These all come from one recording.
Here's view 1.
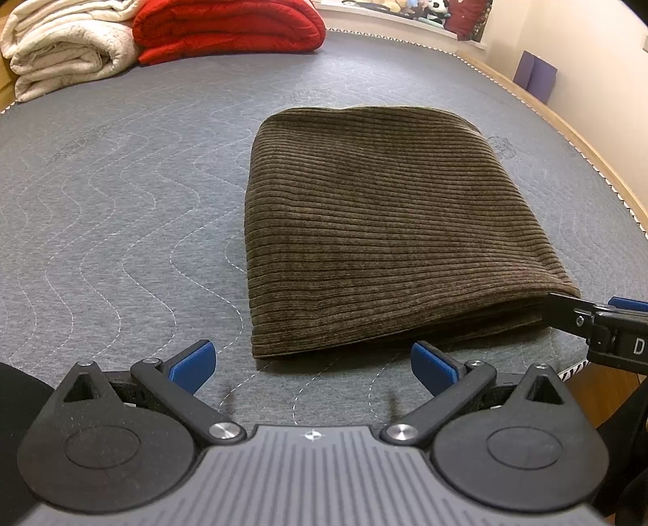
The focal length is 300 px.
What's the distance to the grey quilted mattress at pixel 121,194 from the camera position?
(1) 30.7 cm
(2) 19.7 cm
(1)
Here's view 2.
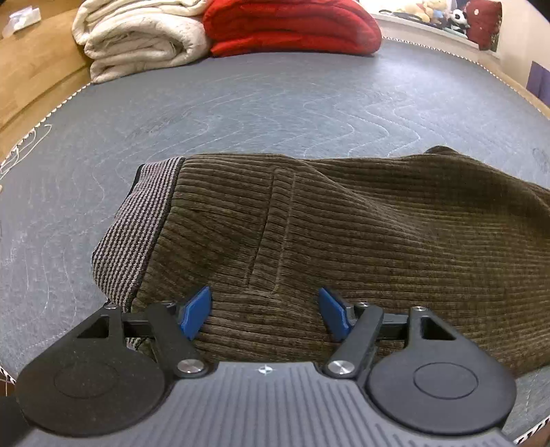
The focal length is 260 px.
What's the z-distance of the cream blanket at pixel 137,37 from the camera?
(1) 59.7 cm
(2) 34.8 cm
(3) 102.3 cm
(1)
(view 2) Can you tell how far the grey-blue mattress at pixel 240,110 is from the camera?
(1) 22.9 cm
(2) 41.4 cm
(2)
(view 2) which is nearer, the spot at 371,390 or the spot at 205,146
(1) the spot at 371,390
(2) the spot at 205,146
(1)
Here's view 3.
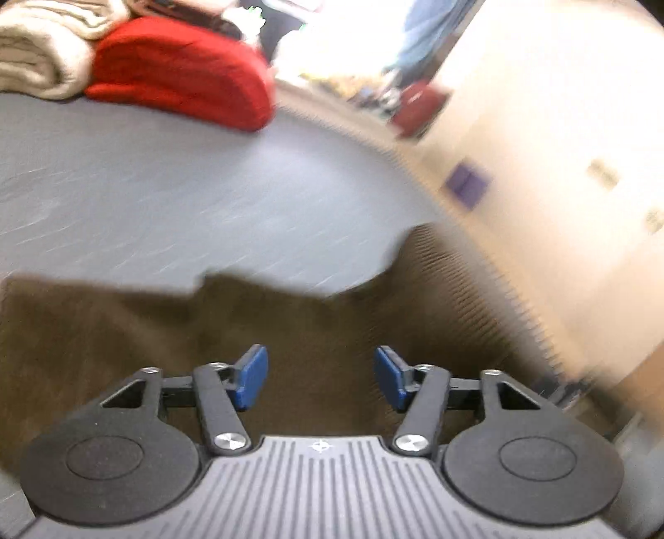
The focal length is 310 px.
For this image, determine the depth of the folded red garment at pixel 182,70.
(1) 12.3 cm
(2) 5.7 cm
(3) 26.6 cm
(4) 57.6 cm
(4)
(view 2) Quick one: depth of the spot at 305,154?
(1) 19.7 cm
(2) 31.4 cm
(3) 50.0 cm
(2)
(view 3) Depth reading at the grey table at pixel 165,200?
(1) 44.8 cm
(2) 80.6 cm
(1)
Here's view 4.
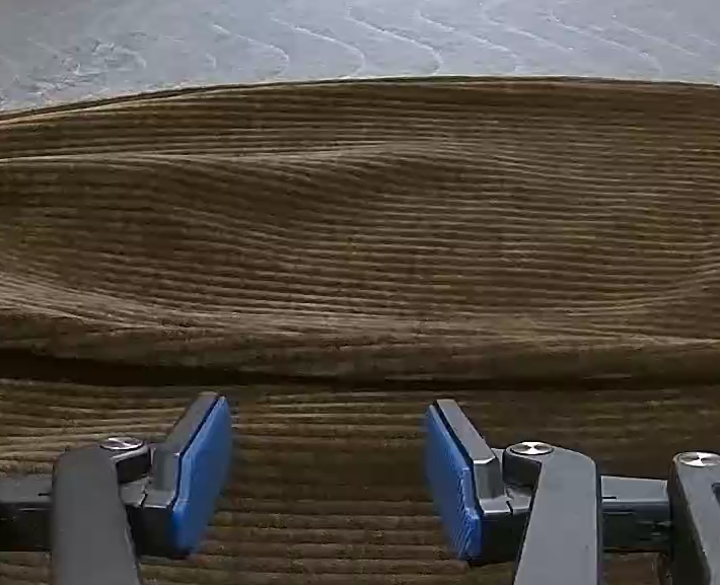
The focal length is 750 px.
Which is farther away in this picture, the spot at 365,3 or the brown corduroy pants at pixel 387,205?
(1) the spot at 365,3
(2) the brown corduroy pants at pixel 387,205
(1)
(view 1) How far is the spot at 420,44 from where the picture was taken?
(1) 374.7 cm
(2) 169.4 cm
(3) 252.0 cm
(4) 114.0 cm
(4)
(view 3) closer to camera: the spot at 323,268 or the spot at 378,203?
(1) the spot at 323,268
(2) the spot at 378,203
(1)
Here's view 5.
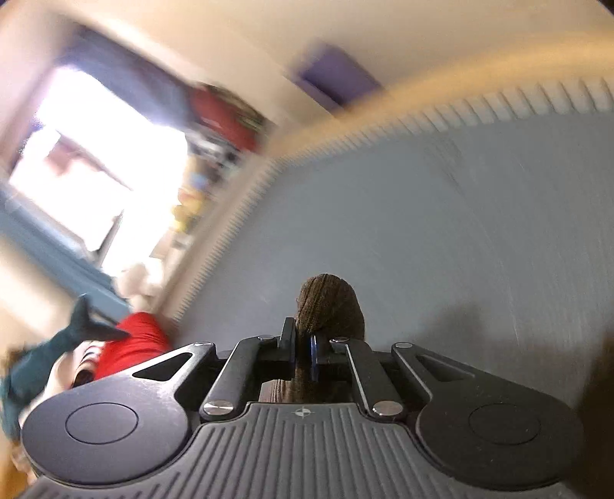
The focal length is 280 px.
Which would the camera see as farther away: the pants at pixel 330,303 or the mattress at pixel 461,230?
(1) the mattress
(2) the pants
(1)
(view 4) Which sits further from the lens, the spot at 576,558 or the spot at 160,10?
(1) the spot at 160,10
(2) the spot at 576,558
(1)
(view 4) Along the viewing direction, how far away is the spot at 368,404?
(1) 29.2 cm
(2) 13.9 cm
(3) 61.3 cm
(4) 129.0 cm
(1)
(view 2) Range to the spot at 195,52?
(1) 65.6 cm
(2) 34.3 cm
(1)
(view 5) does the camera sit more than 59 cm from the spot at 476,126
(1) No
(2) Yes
(1)
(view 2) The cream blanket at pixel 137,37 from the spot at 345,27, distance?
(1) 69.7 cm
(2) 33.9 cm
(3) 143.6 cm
(1)
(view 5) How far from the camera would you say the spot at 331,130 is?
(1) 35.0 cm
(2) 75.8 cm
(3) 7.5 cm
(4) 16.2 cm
(2)
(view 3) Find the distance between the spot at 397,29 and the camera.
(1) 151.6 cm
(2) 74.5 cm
(1)
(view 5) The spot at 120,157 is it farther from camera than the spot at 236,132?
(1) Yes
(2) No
(1)
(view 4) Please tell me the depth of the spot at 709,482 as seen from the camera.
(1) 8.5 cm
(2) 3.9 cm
(1)
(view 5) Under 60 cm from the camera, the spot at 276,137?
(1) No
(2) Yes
(1)
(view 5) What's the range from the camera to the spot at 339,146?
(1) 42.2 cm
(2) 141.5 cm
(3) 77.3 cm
(3)
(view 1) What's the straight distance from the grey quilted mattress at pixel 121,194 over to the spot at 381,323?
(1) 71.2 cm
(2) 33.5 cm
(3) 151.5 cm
(2)
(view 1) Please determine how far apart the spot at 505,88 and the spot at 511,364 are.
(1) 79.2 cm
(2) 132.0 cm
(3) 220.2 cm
(2)
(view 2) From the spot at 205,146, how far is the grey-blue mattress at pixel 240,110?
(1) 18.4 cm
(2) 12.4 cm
(2)
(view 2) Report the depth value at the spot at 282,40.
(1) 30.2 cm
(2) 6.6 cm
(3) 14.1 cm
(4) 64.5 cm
(4)
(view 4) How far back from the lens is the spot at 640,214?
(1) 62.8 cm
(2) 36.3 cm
(2)
